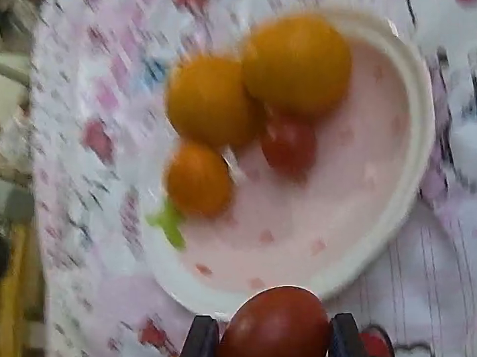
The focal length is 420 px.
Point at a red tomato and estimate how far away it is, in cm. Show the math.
Position in the image: (288, 140)
Edges: (282, 175), (295, 119)
Size in the image = √((295 - 282)² + (175 - 119)²) = 57 px
Actual size ≈ 3.2 cm
Depth = focal length · actual size / size in the image = 420 · 3.2 / 57 = 23.6 cm
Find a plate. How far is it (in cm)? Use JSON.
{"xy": [314, 234], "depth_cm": 21.8}
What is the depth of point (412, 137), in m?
0.178
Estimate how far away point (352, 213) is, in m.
0.206
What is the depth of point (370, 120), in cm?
21.5
